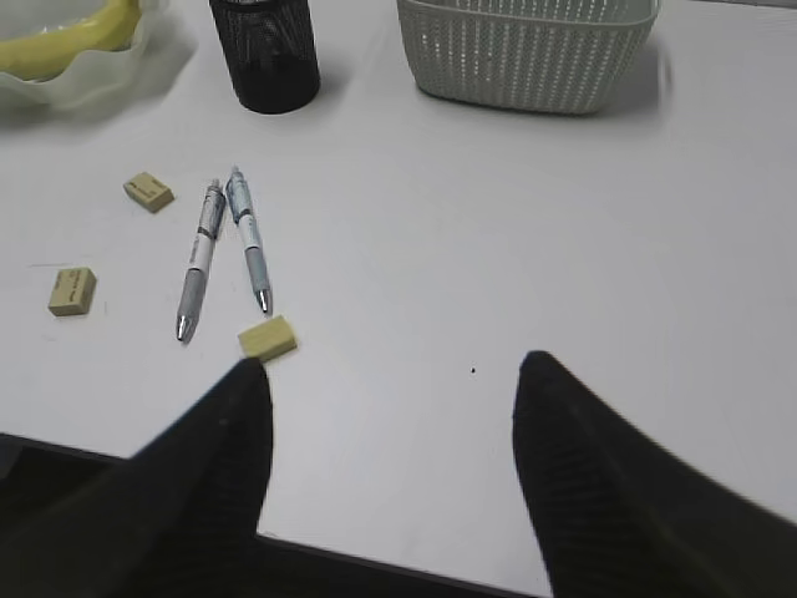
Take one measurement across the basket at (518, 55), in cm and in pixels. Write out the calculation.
Actual span ≈ 16.9 cm
Opposite edges: (407, 56), (634, 56)
Apparent span = 634 - 407 = 227 px
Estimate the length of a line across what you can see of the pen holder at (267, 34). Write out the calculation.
Actual span ≈ 6.9 cm
Opposite edges: (226, 59), (314, 46)
Apparent span = √((314 - 226)² + (59 - 46)²) = 89 px
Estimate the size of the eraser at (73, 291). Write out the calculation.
Actual span ≈ 3.1 cm
Opposite edges: (67, 315), (79, 268)
Apparent span = √((79 - 67)² + (315 - 268)²) = 49 px
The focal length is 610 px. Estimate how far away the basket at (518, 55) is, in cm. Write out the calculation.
Depth = focal length × actual span / apparent span = 610 × 16.9 / 227 = 45.4 cm
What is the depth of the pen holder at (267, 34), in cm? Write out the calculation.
Depth = focal length × actual span / apparent span = 610 × 6.9 / 89 = 47.3 cm
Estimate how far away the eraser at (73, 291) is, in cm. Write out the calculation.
Depth = focal length × actual span / apparent span = 610 × 3.1 / 49 = 38.6 cm
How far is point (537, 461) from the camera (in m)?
0.107
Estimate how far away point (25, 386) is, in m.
0.362
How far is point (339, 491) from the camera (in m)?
0.318
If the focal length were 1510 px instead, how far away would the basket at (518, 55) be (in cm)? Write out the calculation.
Depth = focal length × actual span / apparent span = 1510 × 16.9 / 227 = 112.4 cm
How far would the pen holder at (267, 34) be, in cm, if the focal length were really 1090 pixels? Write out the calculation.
Depth = focal length × actual span / apparent span = 1090 × 6.9 / 89 = 84.5 cm
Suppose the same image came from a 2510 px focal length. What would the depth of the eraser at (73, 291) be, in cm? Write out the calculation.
Depth = focal length × actual span / apparent span = 2510 × 3.1 / 49 = 158.8 cm
